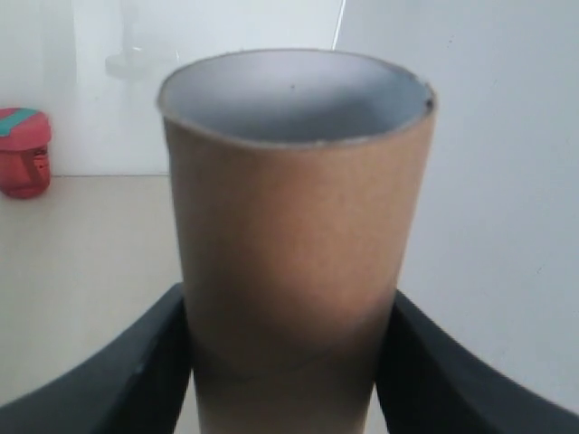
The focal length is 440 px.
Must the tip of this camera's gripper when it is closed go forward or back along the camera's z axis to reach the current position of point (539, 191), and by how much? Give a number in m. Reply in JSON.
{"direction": "forward", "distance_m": 0.303}

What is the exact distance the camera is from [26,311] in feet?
1.626

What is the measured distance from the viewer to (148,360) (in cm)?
8.0

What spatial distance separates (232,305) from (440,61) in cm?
53.9

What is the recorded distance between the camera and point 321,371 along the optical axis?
86mm

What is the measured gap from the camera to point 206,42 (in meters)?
0.700

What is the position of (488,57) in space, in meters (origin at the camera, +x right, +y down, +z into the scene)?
(0.211, -0.149, 0.475)

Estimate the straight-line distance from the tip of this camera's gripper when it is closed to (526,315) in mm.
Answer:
402

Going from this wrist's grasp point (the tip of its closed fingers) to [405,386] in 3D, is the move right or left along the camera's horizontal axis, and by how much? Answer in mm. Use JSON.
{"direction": "right", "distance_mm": 25}

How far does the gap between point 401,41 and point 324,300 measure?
23.94 inches

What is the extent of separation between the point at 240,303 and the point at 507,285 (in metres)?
0.451

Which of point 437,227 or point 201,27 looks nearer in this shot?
point 437,227

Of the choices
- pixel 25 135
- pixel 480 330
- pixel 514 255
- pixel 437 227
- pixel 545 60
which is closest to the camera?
pixel 545 60

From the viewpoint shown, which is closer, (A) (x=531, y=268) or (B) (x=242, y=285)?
(B) (x=242, y=285)

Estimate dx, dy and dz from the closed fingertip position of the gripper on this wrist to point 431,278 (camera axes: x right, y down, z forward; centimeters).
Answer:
(18.0, 6.9, 44.4)

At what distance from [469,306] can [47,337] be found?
458 mm

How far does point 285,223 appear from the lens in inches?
2.62

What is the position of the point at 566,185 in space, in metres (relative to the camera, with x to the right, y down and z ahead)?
(0.246, -0.011, 0.397)

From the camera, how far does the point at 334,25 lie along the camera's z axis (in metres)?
0.752

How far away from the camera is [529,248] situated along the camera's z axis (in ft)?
1.422

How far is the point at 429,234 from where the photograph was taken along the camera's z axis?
567mm

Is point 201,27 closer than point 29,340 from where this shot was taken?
No

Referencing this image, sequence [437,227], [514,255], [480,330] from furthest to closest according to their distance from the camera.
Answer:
1. [437,227]
2. [480,330]
3. [514,255]

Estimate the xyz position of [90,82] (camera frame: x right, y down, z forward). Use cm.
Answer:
(-29.9, -17.5, 67.9)

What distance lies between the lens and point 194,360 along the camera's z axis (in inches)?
4.08

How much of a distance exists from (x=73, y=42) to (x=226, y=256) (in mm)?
682

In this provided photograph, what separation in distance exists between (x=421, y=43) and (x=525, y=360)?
0.388 metres
